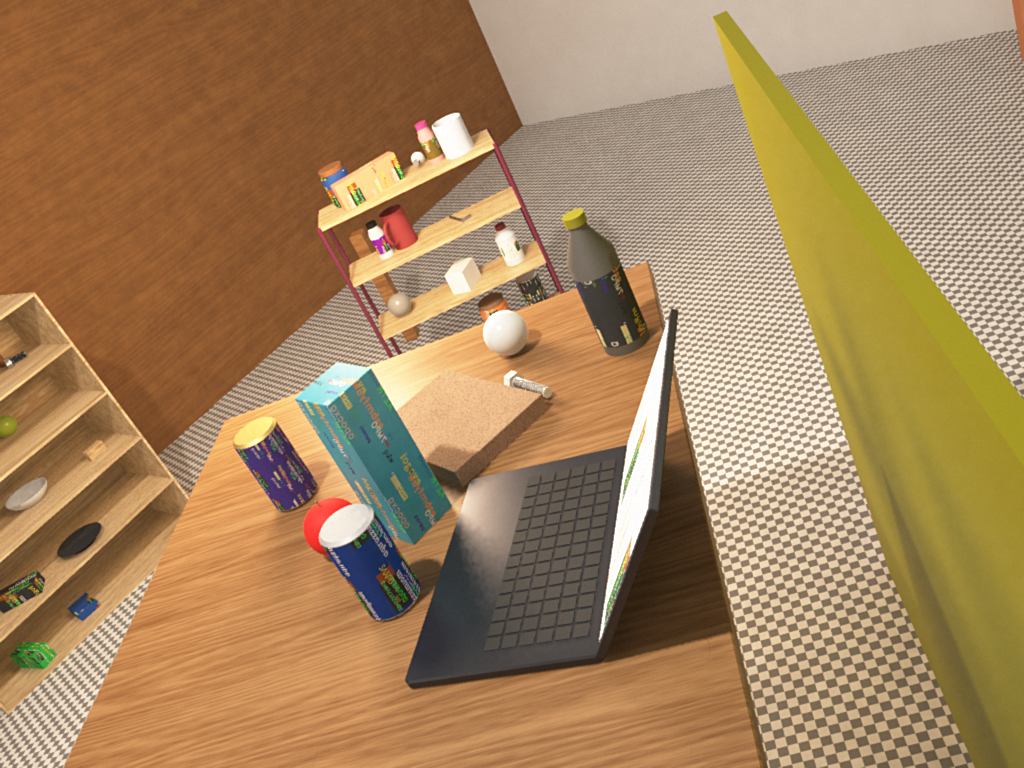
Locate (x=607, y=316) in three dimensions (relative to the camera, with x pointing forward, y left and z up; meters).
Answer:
(1.342, -0.127, 0.089)

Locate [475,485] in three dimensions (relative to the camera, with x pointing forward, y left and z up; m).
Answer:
(1.243, 0.045, -0.125)

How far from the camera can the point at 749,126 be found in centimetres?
143.3

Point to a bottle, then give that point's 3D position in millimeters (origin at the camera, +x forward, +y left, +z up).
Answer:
[604, 287], at (1319, -121, 126)

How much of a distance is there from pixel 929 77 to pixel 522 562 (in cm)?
323.1

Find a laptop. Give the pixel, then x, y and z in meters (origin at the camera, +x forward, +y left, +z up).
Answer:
[548, 555], at (1.076, -0.039, -0.182)

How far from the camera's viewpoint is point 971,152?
307.2cm

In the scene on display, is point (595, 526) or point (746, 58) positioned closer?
point (595, 526)

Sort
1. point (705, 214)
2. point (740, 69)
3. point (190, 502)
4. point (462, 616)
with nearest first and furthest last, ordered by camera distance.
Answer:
1. point (462, 616)
2. point (740, 69)
3. point (190, 502)
4. point (705, 214)

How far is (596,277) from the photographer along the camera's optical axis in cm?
131.1

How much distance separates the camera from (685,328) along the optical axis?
9.600 ft

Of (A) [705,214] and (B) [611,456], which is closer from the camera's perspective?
(B) [611,456]

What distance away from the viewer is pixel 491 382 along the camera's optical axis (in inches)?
55.49

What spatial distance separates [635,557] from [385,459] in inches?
16.21

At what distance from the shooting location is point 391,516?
120.3cm

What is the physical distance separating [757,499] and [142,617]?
1351mm

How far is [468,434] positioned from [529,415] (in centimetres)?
8.3

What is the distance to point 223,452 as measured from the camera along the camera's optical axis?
1.645 m

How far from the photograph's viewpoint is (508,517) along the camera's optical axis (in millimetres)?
1161
